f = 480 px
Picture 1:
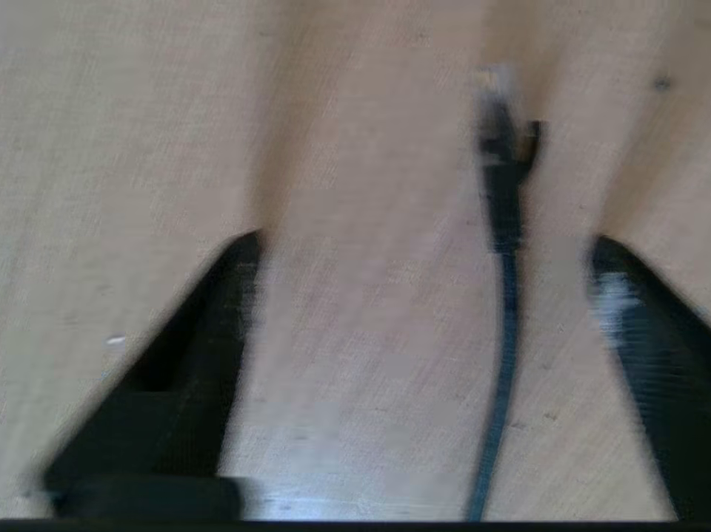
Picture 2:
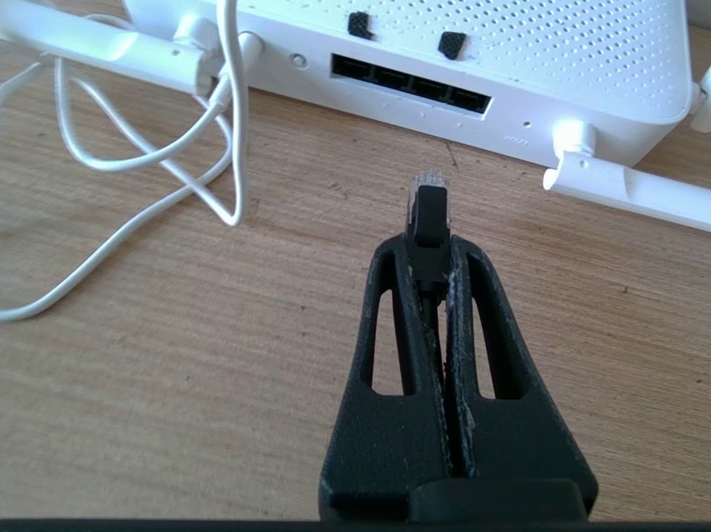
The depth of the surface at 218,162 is 16.2 cm.
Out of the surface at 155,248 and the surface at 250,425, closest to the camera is the surface at 250,425.
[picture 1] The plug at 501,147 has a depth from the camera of 10.3 cm.
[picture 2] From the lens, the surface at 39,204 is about 15.5 cm away.
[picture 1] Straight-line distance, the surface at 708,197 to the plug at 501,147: 5.0 cm.
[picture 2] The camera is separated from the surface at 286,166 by 16.5 cm.
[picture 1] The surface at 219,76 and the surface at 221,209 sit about 2.8 cm from each other.
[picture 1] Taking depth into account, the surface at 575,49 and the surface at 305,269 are 7.5 cm apart.
